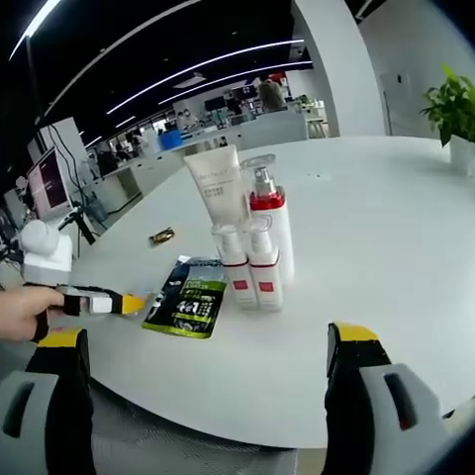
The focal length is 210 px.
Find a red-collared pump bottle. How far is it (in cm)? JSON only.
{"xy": [266, 197], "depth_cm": 20.6}
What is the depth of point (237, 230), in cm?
19.7
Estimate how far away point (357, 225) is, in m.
0.30
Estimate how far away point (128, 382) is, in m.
0.20
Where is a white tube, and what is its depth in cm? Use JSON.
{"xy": [214, 168], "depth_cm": 21.9}
